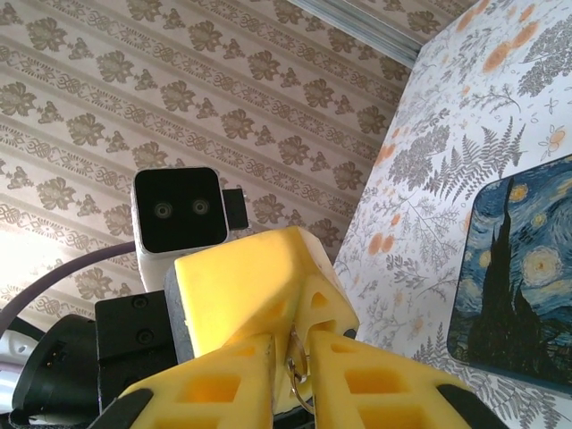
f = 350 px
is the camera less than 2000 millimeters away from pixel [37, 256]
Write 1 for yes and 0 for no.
1
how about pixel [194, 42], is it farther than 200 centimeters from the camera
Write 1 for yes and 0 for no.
0
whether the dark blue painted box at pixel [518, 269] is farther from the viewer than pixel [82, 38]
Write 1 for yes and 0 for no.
0
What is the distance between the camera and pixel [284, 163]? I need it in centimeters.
About 77.4 centimeters
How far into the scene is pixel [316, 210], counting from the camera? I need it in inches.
About 31.0 inches
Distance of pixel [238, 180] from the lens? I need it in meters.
About 0.757 meters
